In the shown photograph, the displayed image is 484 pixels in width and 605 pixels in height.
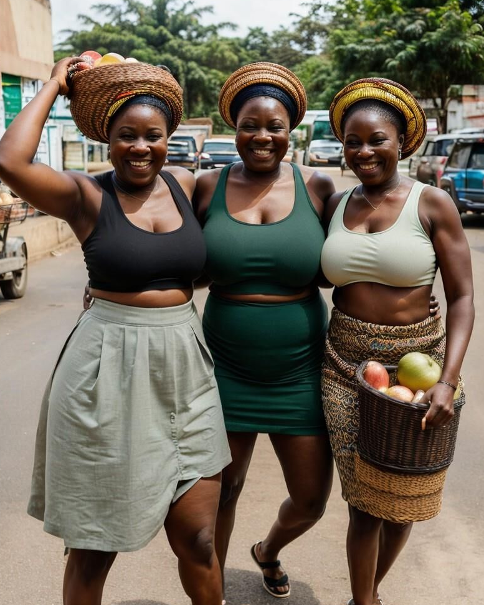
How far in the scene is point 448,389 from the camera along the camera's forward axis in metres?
2.63

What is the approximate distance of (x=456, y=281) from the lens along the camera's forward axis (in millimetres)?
2820

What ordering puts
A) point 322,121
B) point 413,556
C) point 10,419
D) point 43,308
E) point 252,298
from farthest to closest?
point 322,121, point 43,308, point 10,419, point 413,556, point 252,298

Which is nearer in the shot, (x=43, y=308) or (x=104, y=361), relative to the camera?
(x=104, y=361)

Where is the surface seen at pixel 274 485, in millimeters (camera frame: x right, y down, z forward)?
(188, 1057, 4379)

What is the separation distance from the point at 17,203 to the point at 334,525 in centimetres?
604

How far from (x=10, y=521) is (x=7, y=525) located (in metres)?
0.05

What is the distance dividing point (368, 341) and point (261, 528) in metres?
1.46

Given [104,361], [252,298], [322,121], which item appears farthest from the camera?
[322,121]

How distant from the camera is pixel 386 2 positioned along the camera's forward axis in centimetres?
3116

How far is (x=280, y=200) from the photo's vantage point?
3049 mm

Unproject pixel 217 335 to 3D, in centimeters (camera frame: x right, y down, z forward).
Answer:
(-10, 13, 304)

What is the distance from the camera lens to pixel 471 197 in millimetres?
15995

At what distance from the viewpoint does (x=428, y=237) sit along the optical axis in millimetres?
2836

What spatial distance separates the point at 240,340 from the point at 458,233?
924 mm

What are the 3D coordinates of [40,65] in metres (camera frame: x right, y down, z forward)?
(-4.91, -5.76, 18.40)

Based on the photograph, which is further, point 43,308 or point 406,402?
point 43,308

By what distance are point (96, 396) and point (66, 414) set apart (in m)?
0.12

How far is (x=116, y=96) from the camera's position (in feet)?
8.55

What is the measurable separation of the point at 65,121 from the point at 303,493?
19940 mm

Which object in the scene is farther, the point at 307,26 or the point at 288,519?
the point at 307,26

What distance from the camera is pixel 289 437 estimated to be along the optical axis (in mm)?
3069

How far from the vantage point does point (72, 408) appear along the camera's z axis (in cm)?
253
